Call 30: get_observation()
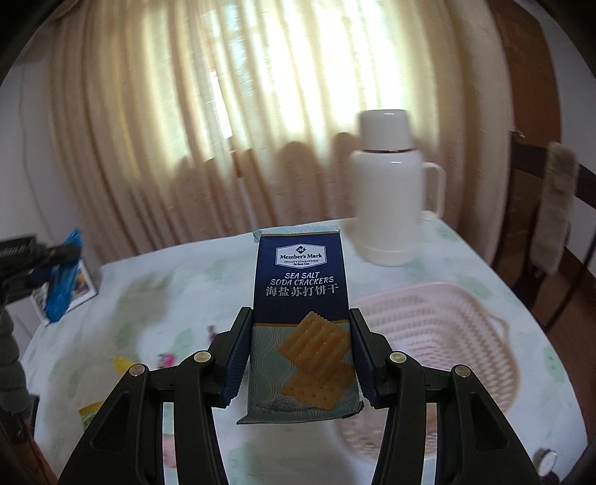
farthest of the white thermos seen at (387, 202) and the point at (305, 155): The point at (305, 155).
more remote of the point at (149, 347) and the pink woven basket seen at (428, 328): The point at (149, 347).
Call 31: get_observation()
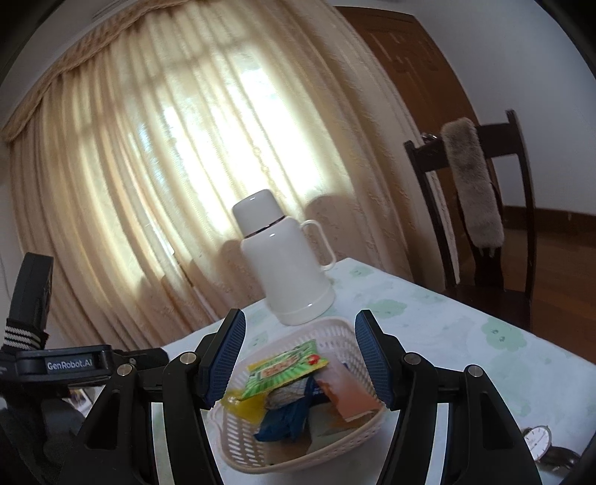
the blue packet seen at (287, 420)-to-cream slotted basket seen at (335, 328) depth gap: 10cm.
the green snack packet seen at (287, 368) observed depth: 20cm.
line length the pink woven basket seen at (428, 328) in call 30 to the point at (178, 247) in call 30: 51cm.
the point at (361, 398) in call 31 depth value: 16cm.
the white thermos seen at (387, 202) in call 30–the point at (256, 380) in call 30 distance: 29cm.
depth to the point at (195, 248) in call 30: 48cm.
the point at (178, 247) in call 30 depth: 48cm.
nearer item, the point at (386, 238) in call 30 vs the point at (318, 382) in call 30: The point at (318, 382) in call 30.
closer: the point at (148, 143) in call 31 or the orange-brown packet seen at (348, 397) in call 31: The orange-brown packet seen at (348, 397) in call 31.
